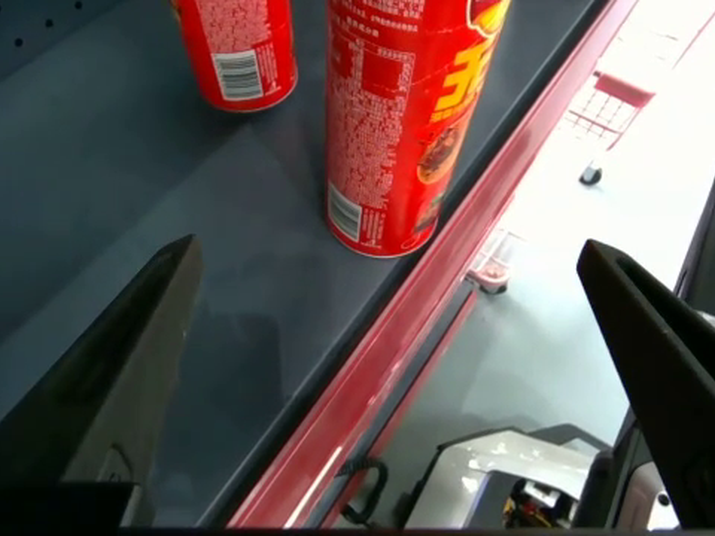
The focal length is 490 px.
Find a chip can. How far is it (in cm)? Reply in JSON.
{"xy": [236, 30], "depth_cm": 25.5}
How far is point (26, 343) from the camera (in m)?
0.25
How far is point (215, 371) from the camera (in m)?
0.24
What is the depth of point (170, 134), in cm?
31.1
